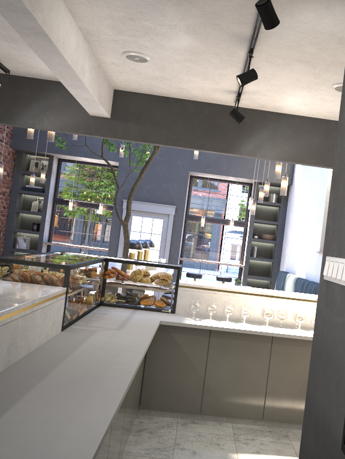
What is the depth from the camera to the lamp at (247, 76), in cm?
383.6
